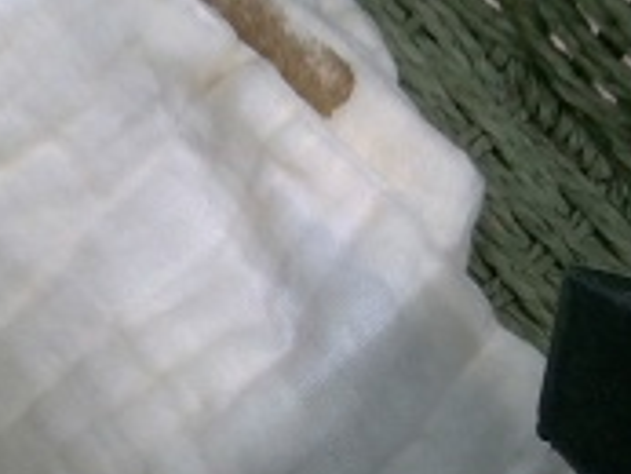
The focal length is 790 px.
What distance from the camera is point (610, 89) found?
14.2cm

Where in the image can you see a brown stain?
(253, 16)

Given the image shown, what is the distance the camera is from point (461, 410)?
13.8 centimetres

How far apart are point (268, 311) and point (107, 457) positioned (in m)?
0.036

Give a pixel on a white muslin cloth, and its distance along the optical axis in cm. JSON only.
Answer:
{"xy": [125, 329], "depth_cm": 13.4}

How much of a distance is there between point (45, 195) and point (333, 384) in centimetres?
6.0

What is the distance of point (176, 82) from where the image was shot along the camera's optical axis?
0.463ft

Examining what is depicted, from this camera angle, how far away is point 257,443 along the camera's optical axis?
5.04 inches

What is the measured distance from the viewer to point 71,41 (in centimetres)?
14.2

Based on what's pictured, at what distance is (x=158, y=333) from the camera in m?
0.134

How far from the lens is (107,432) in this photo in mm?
127

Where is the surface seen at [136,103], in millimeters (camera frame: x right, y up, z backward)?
(-33, 24, -141)

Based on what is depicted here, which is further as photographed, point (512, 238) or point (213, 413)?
point (512, 238)

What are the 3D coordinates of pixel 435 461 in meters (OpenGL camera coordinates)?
(0.019, -0.037, -0.137)

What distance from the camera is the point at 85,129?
0.140 meters

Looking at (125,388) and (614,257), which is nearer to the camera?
(125,388)

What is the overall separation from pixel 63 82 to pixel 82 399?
58 mm

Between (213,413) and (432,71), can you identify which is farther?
(432,71)

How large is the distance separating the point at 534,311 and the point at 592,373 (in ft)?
0.186
